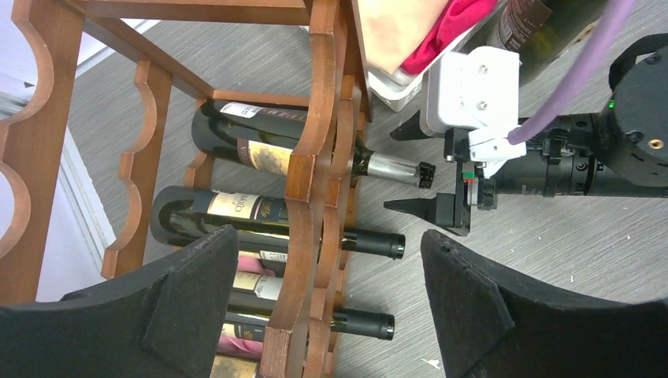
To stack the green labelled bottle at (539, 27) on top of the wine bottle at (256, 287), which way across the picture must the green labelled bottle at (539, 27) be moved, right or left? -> left
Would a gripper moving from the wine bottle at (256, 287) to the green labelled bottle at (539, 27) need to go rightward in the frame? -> yes
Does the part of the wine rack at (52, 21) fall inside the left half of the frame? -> yes
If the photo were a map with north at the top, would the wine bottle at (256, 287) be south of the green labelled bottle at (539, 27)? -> yes
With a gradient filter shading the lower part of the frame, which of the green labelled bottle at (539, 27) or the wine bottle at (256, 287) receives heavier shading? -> the wine bottle
